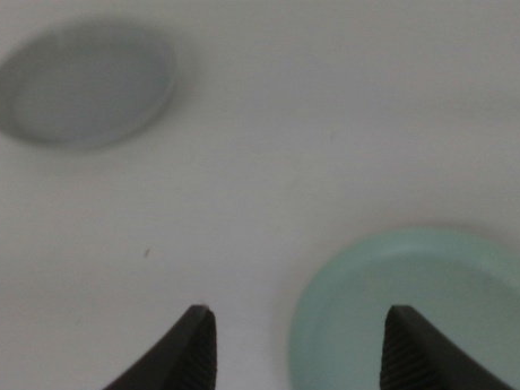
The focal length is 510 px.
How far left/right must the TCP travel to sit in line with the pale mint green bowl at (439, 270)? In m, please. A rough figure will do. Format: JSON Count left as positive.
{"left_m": -0.11}
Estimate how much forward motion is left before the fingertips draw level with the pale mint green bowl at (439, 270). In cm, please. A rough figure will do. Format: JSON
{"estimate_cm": 22}
